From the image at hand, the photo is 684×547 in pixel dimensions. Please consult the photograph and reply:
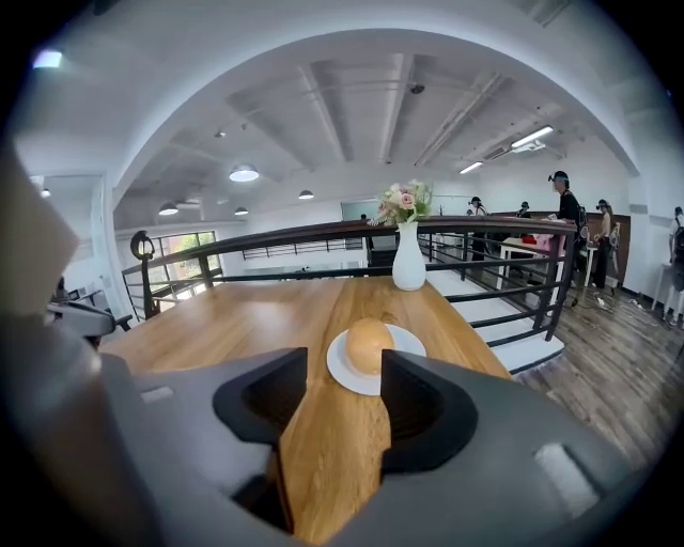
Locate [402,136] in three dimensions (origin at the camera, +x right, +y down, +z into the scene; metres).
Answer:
(1.574, -3.678, 3.456)

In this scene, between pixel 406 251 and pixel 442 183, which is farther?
pixel 442 183

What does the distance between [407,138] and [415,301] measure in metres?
5.141

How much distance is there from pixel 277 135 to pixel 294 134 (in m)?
0.442

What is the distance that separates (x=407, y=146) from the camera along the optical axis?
13.015 feet

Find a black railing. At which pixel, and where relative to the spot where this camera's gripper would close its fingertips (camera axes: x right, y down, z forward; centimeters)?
(267, 240), offset (-38.3, -21.4, 66.6)

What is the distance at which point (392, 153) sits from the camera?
4457mm

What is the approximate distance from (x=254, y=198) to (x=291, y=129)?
3.288 m

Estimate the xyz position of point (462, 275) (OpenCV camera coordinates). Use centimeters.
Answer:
(182.8, 4.4, 217.5)

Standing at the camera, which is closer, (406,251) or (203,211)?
(406,251)

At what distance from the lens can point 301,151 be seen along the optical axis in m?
4.209

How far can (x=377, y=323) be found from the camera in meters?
0.236

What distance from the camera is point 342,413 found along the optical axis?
157 mm

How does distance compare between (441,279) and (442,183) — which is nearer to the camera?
(441,279)

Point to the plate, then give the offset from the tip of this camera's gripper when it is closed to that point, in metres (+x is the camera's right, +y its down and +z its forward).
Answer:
(406, 345), offset (0.113, 0.071, 0.143)

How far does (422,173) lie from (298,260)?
555.6 cm

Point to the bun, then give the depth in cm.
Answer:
(368, 345), 20.5 cm

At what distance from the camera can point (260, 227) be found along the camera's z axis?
228.22 inches

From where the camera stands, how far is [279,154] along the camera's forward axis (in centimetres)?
396.2

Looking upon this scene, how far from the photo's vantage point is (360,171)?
16.819 ft
